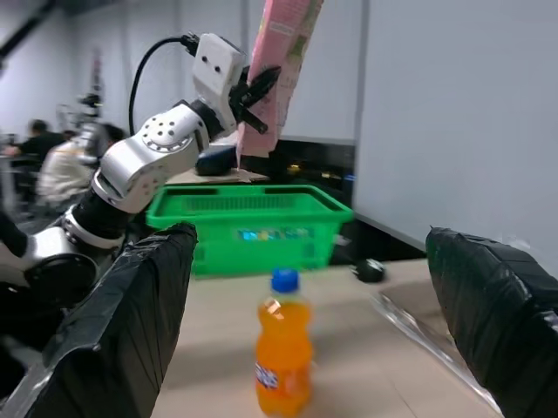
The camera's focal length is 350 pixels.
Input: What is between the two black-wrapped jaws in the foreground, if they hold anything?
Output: Nothing is gripped; they are open.
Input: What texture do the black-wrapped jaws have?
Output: They look shiny and wrinkled, like plastic wrap or tape.
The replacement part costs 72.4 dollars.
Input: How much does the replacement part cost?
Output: The replacement part costs 72.4 dollars.
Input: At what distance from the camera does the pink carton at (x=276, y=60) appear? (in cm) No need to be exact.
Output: 40
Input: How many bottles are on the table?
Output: There is one bottle on the table.
